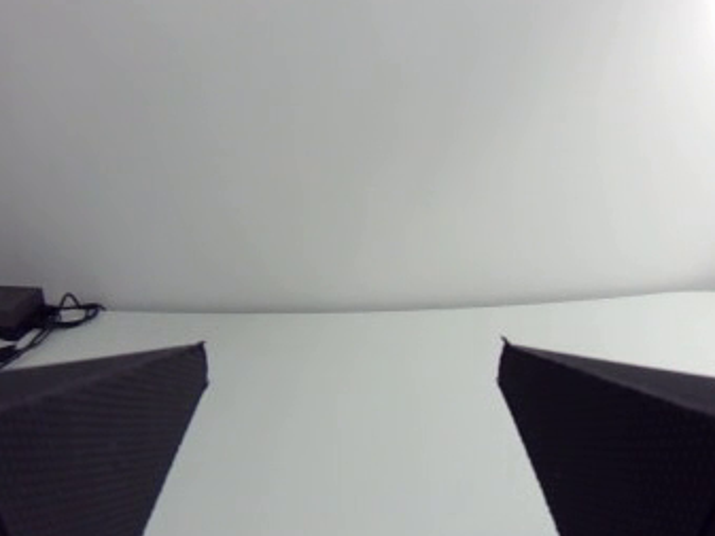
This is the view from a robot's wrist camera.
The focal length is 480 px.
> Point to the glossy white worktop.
327,501
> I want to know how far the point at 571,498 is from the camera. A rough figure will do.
~80 mm
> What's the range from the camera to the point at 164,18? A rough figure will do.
~633 mm
